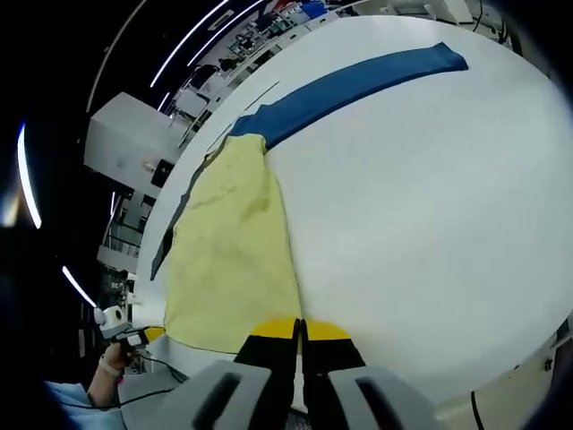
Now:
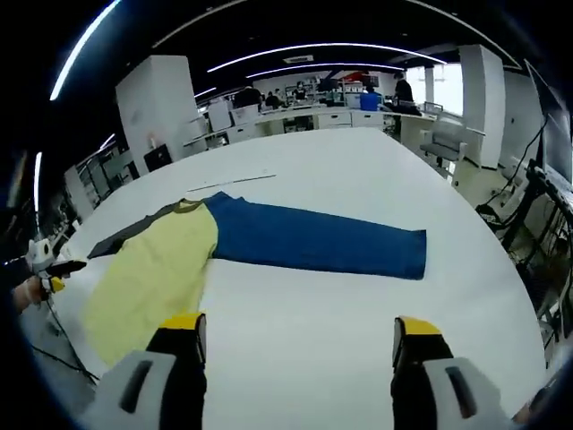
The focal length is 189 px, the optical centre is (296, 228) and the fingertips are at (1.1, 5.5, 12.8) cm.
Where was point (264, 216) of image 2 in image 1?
[293, 99]
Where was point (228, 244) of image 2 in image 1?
[275, 130]
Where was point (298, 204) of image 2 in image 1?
[318, 76]
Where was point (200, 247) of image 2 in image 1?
[249, 158]
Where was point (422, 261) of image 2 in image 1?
[458, 55]
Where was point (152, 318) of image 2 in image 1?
[242, 241]
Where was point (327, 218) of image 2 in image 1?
[350, 68]
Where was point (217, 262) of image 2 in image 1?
[274, 150]
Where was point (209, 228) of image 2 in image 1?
[248, 142]
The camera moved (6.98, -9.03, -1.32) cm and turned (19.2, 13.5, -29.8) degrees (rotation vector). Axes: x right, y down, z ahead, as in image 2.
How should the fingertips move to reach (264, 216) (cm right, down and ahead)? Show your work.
Same point in image 1: (293, 99)
Lens distortion: too large to triangulate
Estimated depth: about 32.8 cm
Right of the camera = (x - centre x) * depth / focal length = (264 - 296) * 32.8 / 189 = -5.6 cm
Down from the camera = (y - centre y) * depth / focal length = (216 - 228) * 32.8 / 189 = -2.1 cm
Offset = (right, down, depth) - fingertips = (-5.6, -2.1, 32.8) - (1.1, 5.5, 12.8) = (-6.7, -7.6, 20.0) cm
Would the fingertips close on that exact spot? no
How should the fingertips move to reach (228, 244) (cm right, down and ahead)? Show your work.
Same point in image 1: (275, 130)
Lens distortion: too large to triangulate
Estimated depth: about 27.9 cm
Right of the camera: about -10.5 cm
Down from the camera: about 2.4 cm
Offset = (right, down, depth) - fingertips = (-10.5, 2.4, 27.9) - (1.1, 5.5, 12.8) = (-11.6, -3.1, 15.1) cm
Would the fingertips close on that exact spot? no
